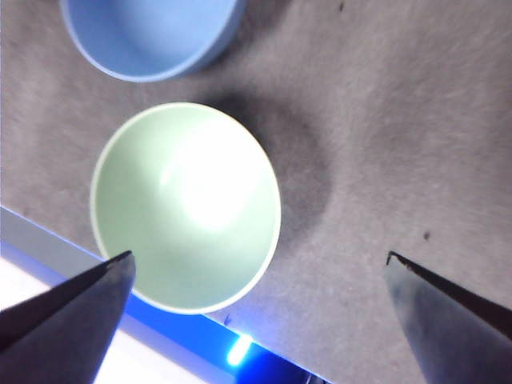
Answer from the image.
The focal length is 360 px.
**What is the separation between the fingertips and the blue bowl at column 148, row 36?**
~23.2 cm

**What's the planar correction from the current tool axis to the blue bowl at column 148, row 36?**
left 9.0 cm / up 8.3 cm

